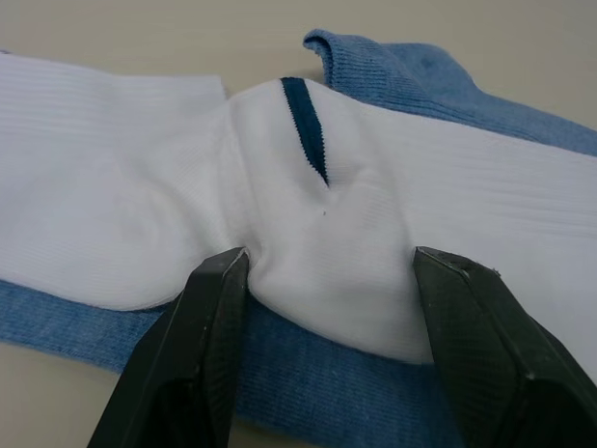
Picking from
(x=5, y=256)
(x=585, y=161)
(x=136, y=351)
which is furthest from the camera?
(x=585, y=161)

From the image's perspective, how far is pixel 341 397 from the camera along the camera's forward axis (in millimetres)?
86

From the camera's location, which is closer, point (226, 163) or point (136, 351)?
point (136, 351)

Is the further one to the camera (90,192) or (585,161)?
(585,161)

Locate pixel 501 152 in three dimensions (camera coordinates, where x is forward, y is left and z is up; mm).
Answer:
(133, -71, 25)

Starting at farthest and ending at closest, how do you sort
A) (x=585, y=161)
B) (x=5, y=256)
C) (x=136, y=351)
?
1. (x=585, y=161)
2. (x=5, y=256)
3. (x=136, y=351)

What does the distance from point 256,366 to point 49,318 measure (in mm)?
50

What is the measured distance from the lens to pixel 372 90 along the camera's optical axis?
0.142 metres

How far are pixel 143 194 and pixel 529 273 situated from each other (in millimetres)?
110

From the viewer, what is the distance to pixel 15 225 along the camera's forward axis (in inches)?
3.78

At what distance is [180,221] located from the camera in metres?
0.098

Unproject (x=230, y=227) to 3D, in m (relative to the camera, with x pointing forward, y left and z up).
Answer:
(0.098, 0.017, -0.001)

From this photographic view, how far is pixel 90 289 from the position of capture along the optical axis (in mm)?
91

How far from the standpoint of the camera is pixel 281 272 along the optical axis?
0.090 m

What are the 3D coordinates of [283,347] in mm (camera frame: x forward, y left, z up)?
(89, 4, -29)

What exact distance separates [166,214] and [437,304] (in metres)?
0.069

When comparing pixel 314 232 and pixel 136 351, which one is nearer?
pixel 136 351

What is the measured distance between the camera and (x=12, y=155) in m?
0.109

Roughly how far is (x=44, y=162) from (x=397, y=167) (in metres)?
0.106

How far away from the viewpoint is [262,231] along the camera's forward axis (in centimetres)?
9.6

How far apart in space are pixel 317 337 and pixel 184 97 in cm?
9.2

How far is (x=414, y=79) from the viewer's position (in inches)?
5.87

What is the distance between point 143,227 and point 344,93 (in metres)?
0.085
